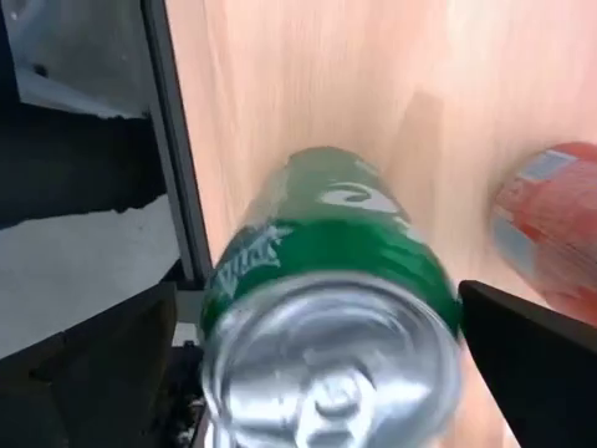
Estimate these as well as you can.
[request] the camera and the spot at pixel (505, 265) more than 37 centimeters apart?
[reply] no
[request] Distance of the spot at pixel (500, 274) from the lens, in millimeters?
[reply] 200 millimeters
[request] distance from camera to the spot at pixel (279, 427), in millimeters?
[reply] 84 millimeters
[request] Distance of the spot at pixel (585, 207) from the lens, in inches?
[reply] 5.2 inches
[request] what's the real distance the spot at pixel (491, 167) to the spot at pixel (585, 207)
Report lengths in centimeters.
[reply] 5.6 centimeters
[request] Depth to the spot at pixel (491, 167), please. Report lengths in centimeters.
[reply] 18.4 centimeters
